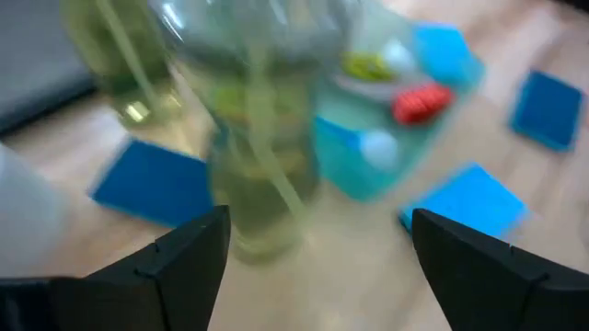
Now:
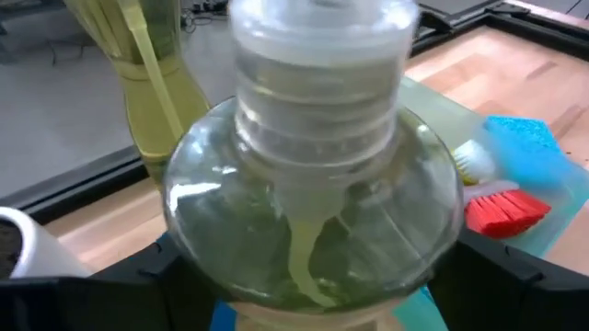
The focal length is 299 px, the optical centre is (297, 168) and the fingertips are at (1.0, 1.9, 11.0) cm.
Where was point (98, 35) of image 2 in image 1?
out of view
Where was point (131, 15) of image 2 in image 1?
out of view
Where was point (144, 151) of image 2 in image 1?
[98, 66]
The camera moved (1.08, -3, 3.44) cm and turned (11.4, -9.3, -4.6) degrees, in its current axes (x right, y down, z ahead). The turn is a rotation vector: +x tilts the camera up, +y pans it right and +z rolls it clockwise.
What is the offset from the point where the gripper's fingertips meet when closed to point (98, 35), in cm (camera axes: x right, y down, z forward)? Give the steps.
Match in image 1: out of view, so can't triangulate
Depth ≈ 16.7 cm
Right of the camera = (x - centre x) · depth / focal length = (98 - 297) · 16.7 / 299 = -11.1 cm
Down from the camera = (y - centre y) · depth / focal length = (35 - 168) · 16.7 / 299 = -7.4 cm
From the fingertips = (right, down, depth) - fingertips = (-11.1, -7.4, 16.7) - (1.0, 1.9, 11.0) = (-12.1, -9.3, 5.7) cm
Between the fingers? no
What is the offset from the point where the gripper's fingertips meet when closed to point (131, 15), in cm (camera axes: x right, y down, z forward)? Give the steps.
Match in image 1: out of view, so can't triangulate
Depth ≈ 16.3 cm
Right of the camera ≈ -9.2 cm
Down from the camera ≈ -8.5 cm
From the fingertips = (right, down, depth) - fingertips = (-9.2, -8.5, 16.3) - (1.0, 1.9, 11.0) = (-10.2, -10.4, 5.3) cm
Between the fingers? no
